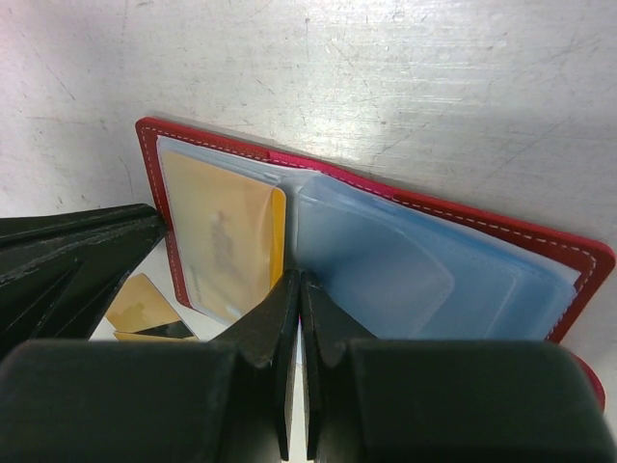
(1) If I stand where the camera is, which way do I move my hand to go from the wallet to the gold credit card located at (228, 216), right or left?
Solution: left
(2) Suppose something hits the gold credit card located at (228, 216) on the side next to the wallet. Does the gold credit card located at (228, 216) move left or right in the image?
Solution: left
